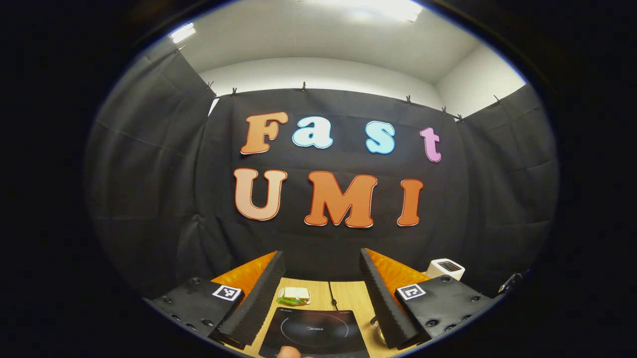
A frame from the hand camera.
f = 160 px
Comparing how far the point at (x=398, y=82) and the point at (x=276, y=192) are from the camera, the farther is the point at (x=398, y=82).
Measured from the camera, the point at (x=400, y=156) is 78.3 cm away.
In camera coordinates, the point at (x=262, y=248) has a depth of 78.2 cm.
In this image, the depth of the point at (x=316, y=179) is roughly 78.4 cm.
